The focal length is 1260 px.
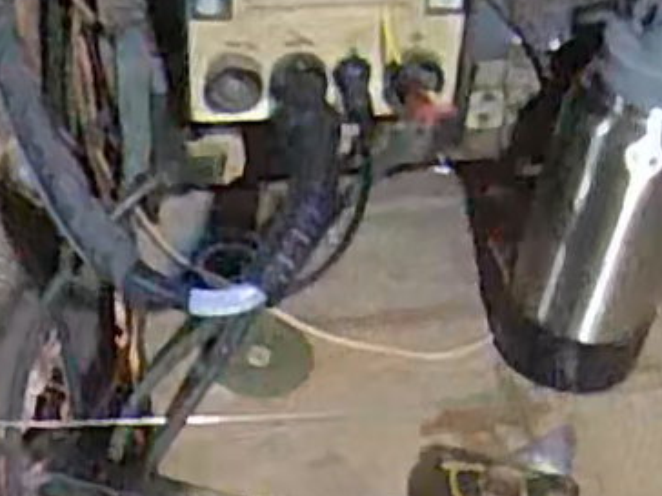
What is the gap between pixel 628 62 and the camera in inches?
27.23

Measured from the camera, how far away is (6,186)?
109.0 cm

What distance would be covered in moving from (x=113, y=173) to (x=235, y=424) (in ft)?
0.730

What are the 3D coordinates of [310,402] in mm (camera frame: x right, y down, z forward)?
(-14, 99, 808)

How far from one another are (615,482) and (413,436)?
5.03 inches

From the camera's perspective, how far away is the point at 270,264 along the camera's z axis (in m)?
0.614

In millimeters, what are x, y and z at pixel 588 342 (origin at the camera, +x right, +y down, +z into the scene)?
(163, 60, 809)

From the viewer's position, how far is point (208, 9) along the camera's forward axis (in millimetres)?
700

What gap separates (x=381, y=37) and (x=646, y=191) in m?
0.177

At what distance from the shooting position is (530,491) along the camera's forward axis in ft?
2.328

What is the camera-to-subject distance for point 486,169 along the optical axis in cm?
99.8

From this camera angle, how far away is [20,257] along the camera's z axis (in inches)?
46.41

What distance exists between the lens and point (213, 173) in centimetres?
79.9

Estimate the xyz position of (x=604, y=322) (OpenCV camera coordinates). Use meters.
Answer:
(0.173, 0.047, 0.806)

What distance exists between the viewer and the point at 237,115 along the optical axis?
2.377ft

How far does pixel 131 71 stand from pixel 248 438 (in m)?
0.248

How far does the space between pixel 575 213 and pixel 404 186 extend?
0.796 feet
